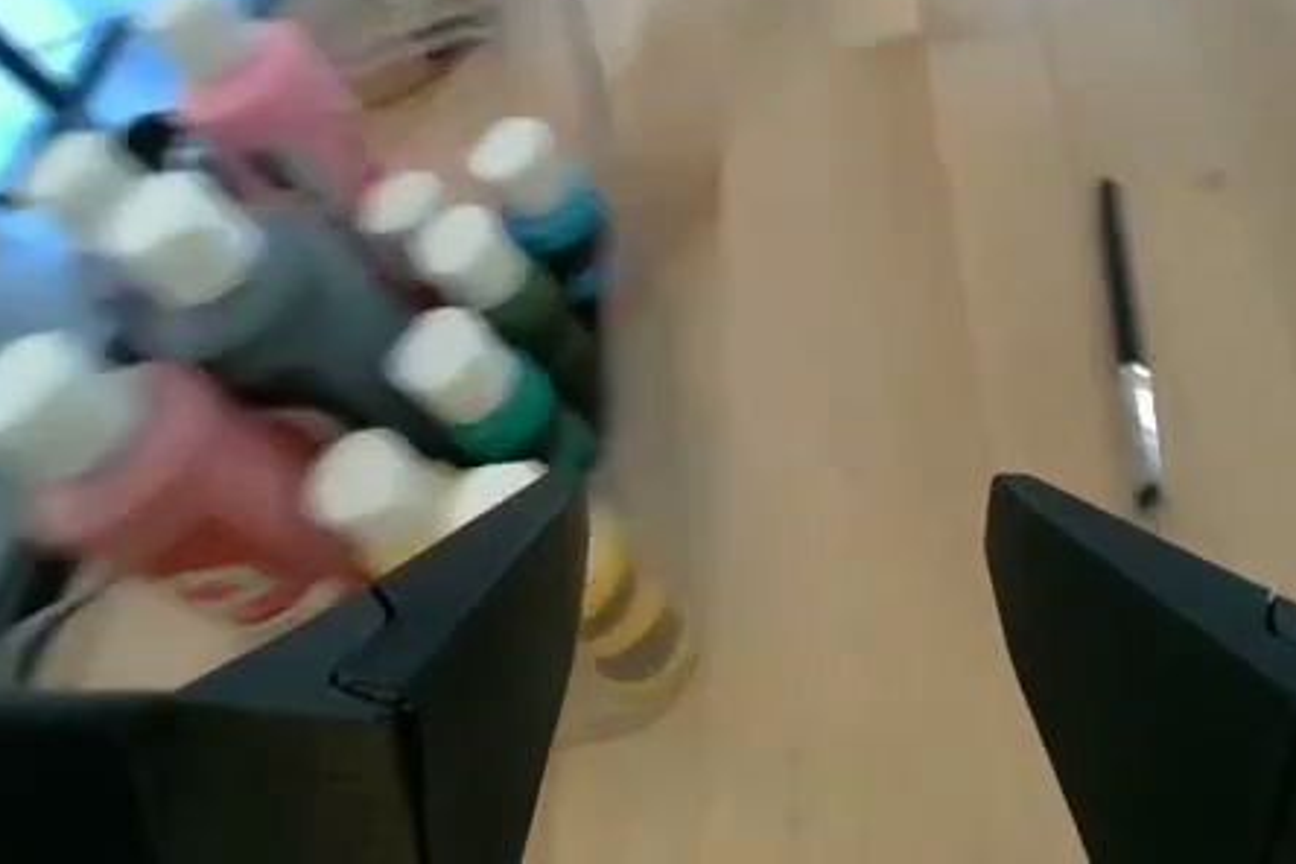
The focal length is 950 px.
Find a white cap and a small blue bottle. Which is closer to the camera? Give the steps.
White cap: at (42, 413), depth ≈ 20.2 cm
Small blue bottle: at (556, 217), depth ≈ 31.3 cm
Compare the depths: 20.2 < 31.3
Answer: white cap
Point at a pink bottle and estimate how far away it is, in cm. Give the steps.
Pixel: (159, 474)
Edges: (120, 571), (202, 378)
Size in pixels = √((202 - 120)² + (571 - 378)²) = 210 px
Physical size ≈ 4.9 cm
Depth = focal length · physical size / size in pixels = 950 · 4.9 / 210 = 22.2 cm
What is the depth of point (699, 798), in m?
0.272
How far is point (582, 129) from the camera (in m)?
0.464
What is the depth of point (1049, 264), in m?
0.335
